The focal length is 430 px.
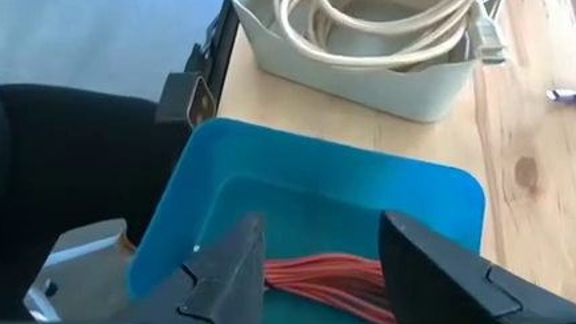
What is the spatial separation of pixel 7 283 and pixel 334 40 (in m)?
0.56

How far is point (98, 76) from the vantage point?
4.690 ft

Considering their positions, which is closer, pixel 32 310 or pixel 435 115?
pixel 435 115

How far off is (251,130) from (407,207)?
4.89 inches

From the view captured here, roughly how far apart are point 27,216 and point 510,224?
0.60 meters

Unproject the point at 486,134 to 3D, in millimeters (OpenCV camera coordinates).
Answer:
(158, -22, 343)

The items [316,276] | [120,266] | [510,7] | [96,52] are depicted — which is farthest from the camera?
[96,52]

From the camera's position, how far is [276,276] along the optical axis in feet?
0.92

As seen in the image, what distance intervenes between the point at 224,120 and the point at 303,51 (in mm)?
75

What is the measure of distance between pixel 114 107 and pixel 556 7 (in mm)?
548

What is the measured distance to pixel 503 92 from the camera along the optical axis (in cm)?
36.0

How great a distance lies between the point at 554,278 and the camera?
28.8 cm

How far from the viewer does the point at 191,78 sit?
0.32 meters

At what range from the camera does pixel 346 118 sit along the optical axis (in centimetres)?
36.1

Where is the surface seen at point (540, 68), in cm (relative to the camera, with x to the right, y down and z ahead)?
(21.8, -8.1, 36.9)

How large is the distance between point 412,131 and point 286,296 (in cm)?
16.5

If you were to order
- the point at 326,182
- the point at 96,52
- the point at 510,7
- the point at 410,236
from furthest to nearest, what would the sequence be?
the point at 96,52 > the point at 510,7 > the point at 326,182 > the point at 410,236

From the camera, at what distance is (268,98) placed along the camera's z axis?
0.38 metres

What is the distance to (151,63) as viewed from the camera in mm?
1439

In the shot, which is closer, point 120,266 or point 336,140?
point 336,140

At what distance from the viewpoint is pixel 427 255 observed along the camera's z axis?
0.08 m

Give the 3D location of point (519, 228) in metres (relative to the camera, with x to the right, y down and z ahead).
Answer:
(0.164, 0.047, 0.305)

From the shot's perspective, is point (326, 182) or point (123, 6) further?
point (123, 6)
